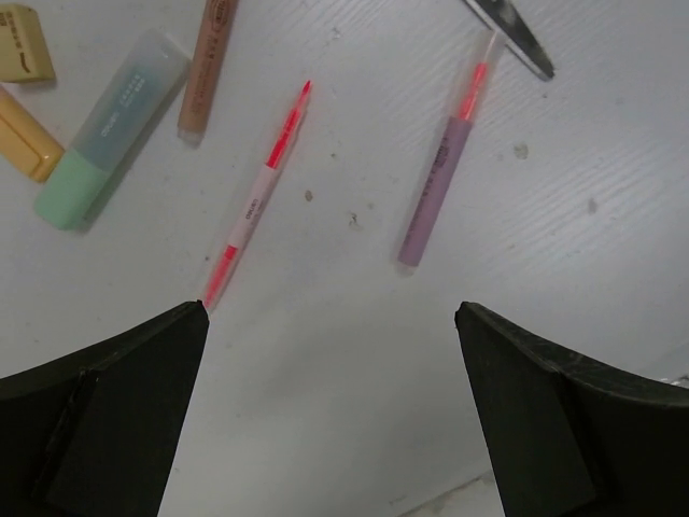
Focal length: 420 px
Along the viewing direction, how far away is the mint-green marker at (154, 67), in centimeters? 20.0 cm.
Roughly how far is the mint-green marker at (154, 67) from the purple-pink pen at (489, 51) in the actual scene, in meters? 0.157 m.
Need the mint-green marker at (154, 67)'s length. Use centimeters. 11.5 cm.
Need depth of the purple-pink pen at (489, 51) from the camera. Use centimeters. 19.0 cm.
